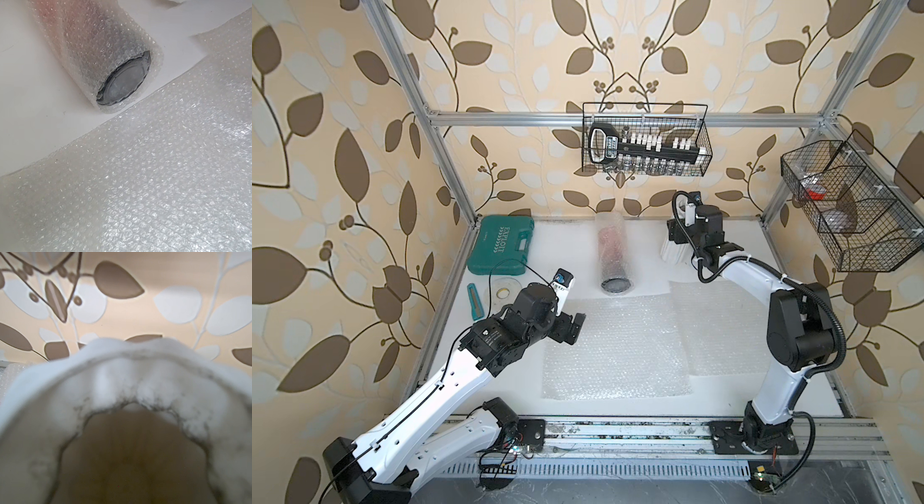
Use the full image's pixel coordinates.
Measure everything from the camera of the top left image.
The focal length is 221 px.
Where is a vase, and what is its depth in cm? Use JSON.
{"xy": [124, 86], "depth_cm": 32.0}
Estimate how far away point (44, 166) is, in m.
0.33
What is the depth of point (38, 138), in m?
0.34
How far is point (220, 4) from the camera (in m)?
0.43
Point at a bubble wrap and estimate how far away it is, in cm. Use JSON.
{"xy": [82, 28], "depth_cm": 29.7}
